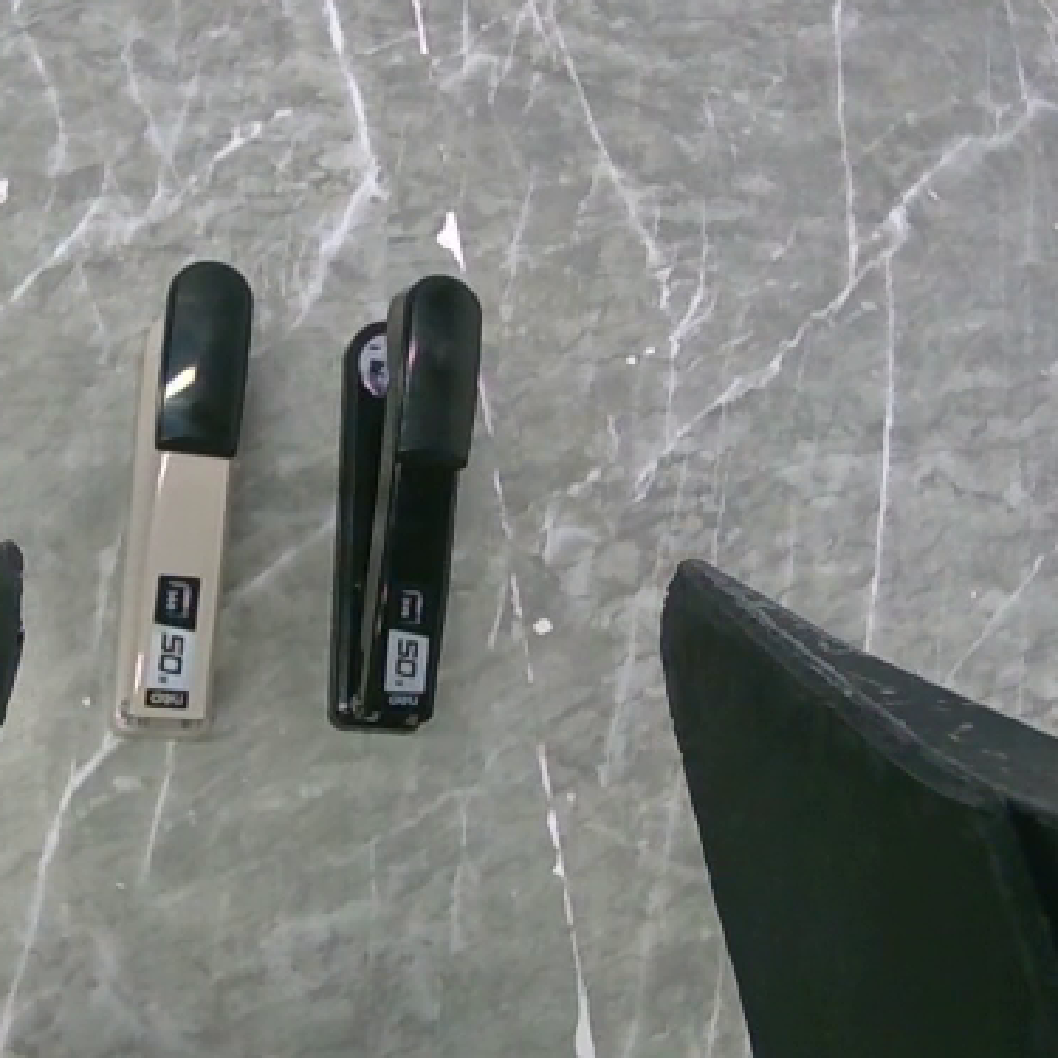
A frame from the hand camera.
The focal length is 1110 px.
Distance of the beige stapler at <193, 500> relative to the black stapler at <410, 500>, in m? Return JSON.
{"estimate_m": 0.069}

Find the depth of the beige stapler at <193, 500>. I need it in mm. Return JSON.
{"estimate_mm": 340}

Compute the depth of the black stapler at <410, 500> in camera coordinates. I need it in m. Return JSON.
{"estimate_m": 0.358}

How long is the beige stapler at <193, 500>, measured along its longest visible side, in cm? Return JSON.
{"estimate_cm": 14.5}

